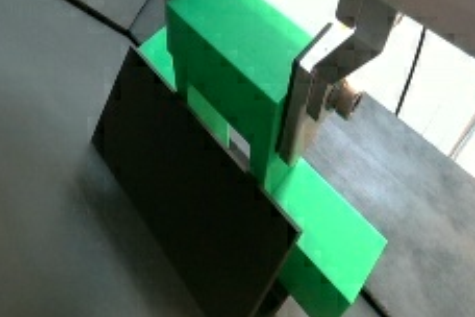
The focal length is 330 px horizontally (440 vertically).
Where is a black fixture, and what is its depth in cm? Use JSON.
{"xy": [194, 217], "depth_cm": 15.1}
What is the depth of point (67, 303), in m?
0.103
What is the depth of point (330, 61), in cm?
10.1
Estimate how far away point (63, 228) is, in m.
0.126
